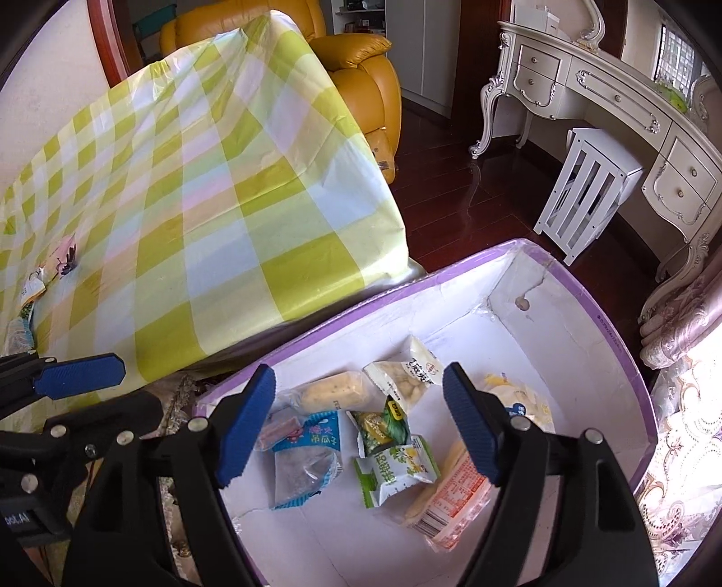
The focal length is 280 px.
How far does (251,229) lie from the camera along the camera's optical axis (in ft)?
0.650

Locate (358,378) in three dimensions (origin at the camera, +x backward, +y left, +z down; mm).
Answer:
(-239, 1, 71)

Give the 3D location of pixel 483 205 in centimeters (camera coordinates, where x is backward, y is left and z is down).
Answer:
(-108.0, -53.9, -40.1)

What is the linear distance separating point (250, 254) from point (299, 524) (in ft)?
0.794

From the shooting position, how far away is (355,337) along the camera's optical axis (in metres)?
0.213

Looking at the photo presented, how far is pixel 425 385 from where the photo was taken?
0.781 feet

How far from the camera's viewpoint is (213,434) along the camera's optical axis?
0.221ft

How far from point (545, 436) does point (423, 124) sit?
74.16 inches

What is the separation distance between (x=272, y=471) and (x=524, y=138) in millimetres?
1901

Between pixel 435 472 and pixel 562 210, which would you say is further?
pixel 562 210

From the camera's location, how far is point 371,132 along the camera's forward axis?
887mm

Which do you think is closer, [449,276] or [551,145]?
[449,276]

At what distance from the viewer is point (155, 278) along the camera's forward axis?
18.2 cm

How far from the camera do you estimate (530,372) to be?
26.3cm

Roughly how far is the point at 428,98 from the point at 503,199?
108.1cm

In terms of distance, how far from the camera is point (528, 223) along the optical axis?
1.020 metres

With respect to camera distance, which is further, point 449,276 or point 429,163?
point 429,163
